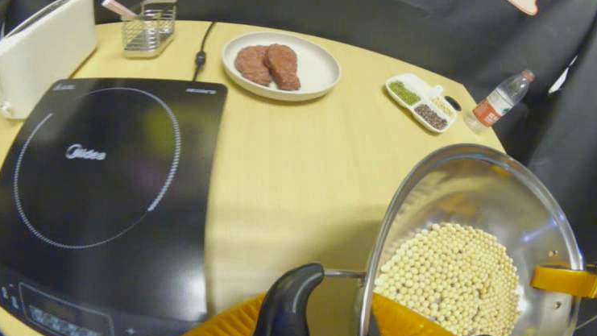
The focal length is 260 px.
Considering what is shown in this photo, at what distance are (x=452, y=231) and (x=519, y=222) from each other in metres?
0.091

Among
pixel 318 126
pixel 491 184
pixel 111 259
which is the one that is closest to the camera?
pixel 111 259

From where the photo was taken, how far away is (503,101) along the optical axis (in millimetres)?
398

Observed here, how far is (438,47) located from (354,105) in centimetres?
37.1

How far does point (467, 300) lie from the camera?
157 millimetres

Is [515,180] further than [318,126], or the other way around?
[318,126]

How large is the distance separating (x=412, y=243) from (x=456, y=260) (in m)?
0.050

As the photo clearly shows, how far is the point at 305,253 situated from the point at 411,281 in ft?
0.353

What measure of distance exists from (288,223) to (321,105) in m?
0.208

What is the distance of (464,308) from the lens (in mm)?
152

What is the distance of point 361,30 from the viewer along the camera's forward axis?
1.596 feet

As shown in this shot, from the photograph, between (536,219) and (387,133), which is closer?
(536,219)

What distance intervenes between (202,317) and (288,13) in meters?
0.572

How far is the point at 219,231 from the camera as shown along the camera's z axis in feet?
0.742

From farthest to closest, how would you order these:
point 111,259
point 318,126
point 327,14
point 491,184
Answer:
point 327,14
point 318,126
point 491,184
point 111,259

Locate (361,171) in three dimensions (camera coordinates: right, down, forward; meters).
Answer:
(0.080, 0.005, 0.319)

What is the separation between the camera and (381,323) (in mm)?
88

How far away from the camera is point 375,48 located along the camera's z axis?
1.760 feet

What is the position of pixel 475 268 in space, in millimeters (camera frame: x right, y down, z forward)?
(159, 105, 176)

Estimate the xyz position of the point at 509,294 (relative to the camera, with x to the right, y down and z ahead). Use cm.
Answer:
(21.4, 14.9, 16.5)

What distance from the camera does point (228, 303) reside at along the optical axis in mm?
188

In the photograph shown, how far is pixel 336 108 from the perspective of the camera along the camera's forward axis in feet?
1.229

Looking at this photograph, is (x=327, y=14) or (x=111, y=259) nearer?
(x=111, y=259)
